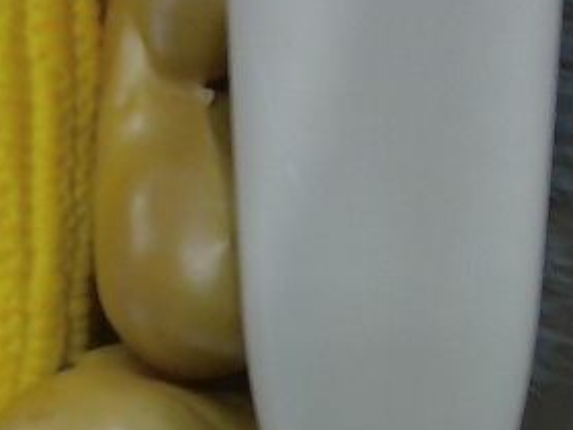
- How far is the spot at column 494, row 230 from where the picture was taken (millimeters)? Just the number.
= 114
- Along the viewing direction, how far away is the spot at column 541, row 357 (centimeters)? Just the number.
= 16.2
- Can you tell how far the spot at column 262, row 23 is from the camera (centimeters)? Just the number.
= 11.1
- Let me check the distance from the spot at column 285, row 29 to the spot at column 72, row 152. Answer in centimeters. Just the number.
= 5.6
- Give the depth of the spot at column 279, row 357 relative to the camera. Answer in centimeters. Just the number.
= 11.8
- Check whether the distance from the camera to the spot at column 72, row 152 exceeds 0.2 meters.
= No.
